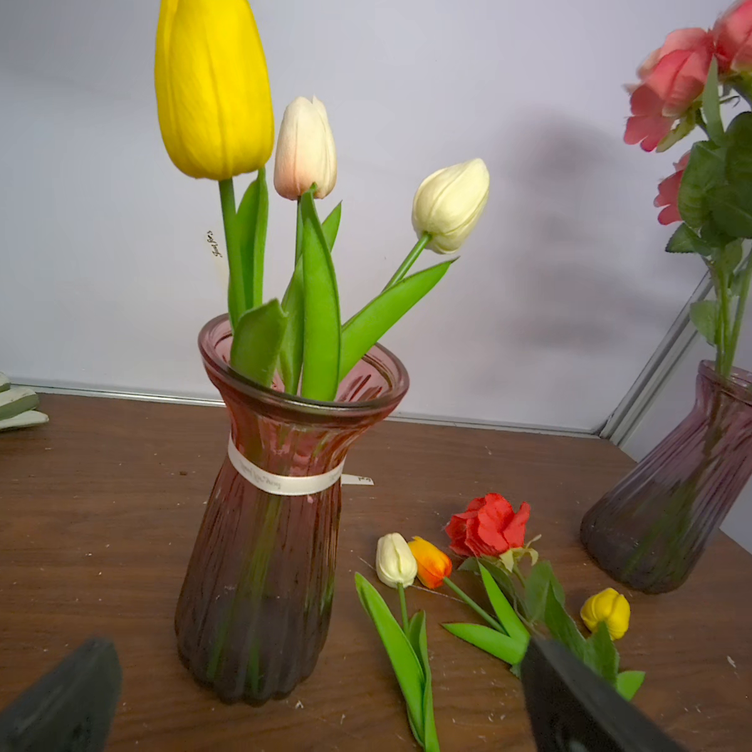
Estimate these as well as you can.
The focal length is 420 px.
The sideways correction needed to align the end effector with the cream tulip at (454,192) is 2.7 inches to the right.
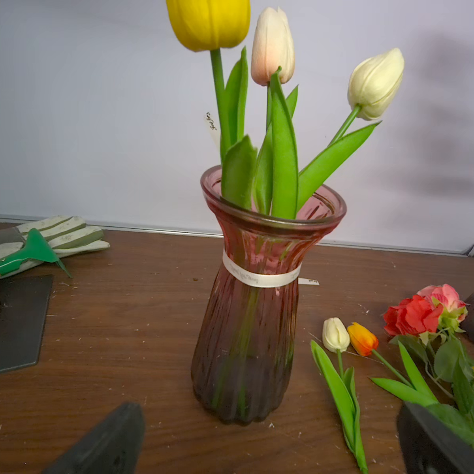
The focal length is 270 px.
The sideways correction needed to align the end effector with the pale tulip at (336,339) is 3.6 inches to the right.
